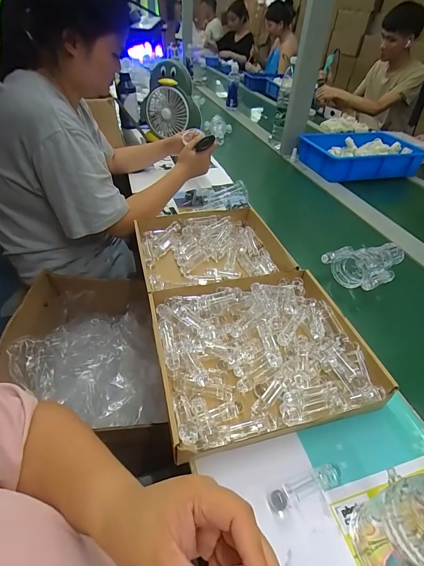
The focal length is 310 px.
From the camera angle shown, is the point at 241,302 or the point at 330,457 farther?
the point at 241,302

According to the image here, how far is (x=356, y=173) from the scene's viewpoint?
1.13 metres

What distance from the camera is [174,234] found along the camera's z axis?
2.473 feet

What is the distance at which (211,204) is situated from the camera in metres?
0.91

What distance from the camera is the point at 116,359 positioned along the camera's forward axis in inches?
28.92

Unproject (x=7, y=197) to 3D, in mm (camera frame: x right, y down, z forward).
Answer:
(-477, -201, 723)

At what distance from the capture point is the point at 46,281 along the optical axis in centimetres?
82.3

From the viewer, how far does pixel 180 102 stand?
48.09 inches

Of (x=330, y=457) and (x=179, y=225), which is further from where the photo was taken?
(x=179, y=225)

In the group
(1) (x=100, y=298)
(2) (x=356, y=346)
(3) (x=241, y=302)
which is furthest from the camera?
(1) (x=100, y=298)

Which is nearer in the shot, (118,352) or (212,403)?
(212,403)

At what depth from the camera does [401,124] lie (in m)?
2.04

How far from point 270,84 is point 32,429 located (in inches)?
107.52

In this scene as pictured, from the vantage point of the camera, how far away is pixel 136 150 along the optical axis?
3.371ft

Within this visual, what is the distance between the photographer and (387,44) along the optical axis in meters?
1.73

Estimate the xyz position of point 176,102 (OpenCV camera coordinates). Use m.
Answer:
(-0.141, -0.722, 1.238)

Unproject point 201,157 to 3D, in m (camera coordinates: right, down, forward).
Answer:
(-0.028, -0.340, 0.839)

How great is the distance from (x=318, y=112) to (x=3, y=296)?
215.9 cm

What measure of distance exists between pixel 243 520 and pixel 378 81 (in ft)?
8.17

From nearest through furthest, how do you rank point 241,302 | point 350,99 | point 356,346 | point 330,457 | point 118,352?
point 330,457, point 356,346, point 241,302, point 118,352, point 350,99

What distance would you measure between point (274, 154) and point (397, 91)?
3.306ft

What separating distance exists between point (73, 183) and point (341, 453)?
2.300ft

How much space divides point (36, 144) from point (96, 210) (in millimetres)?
165
